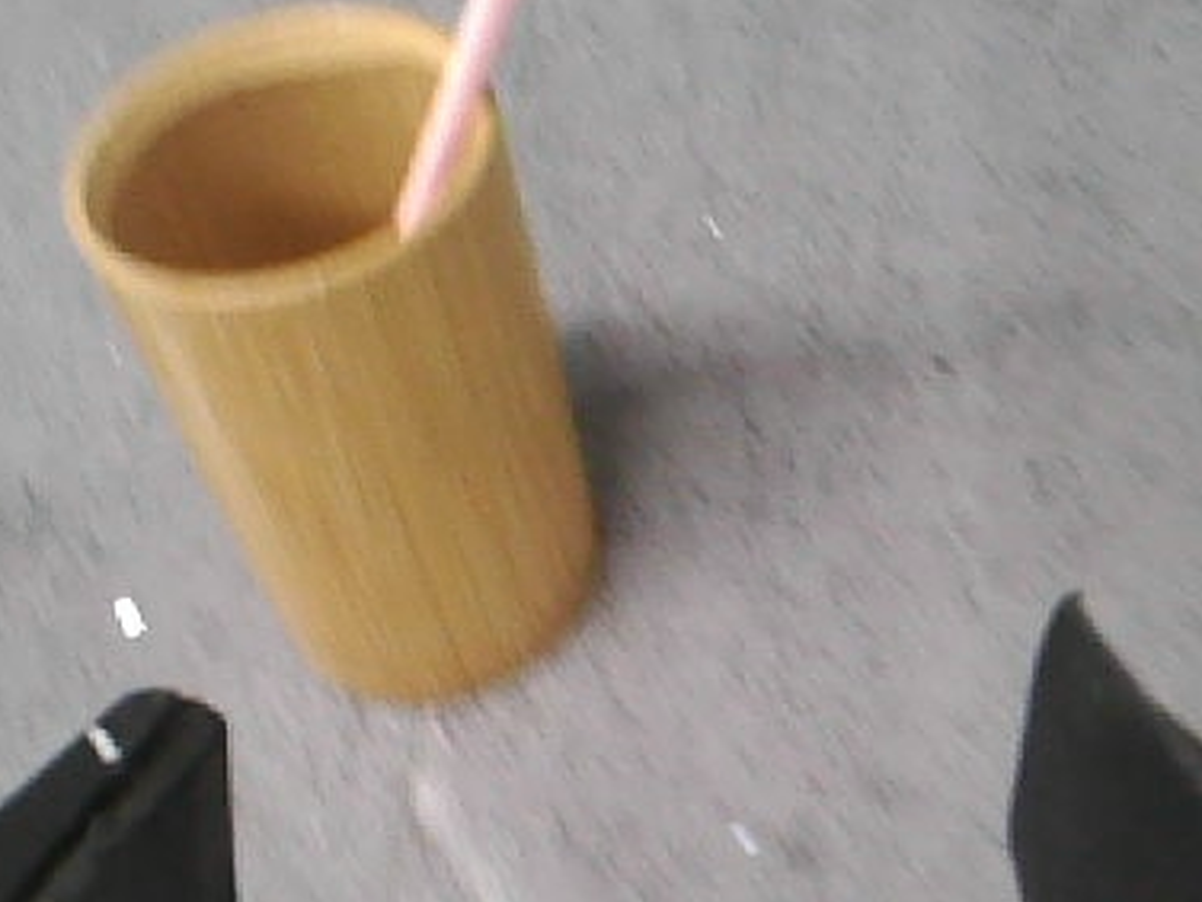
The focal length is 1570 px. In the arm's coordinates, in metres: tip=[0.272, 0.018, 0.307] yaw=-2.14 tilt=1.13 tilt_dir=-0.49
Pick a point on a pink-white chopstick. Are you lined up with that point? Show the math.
Pink-white chopstick: at (468, 62)
Going straight down, the gripper lands: below the picture
Offset right in the picture ≈ -0.033 m
Offset up in the picture ≈ 0.175 m
Picture right, in the arm's axes = (cos(yaw), sin(yaw)) = (cos(-2.14), sin(-2.14)) = (-0.539, -0.842)
Picture up, in the arm's axes = (-sin(yaw), cos(yaw)) = (0.842, -0.539)
Move = offset right * picture right + offset up * picture up = -0.033 * (-0.539, -0.842) + 0.175 * (0.842, -0.539) = (0.165, -0.067) m
Goal = tip + move = (0.272, 0.018) + (0.165, -0.067) = (0.437, -0.049) m
Length of the move = sqrt(0.165^2 + (-0.067)^2) = 0.178 m
Lined up (within 0.02 m)? 0.178 >= 0.02, so no
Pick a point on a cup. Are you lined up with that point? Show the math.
Cup: at (359, 379)
Going straight down, the gripper lands: below the picture
Offset right in the picture ≈ -0.059 m
Offset up in the picture ≈ 0.132 m
Picture right, in the arm's axes = (cos(yaw), sin(yaw)) = (cos(-2.14), sin(-2.14)) = (-0.539, -0.842)
Picture up, in the arm's axes = (-sin(yaw), cos(yaw)) = (0.842, -0.539)
Move = offset right * picture right + offset up * picture up = -0.059 * (-0.539, -0.842) + 0.132 * (0.842, -0.539) = (0.143, -0.021) m
Goal = tip + move = (0.272, 0.018) + (0.143, -0.021) = (0.415, -0.003) m
Length of the move = sqrt(0.143^2 + (-0.021)^2) = 0.145 m
Lined up (within 0.02 m)? 0.145 >= 0.02, so no
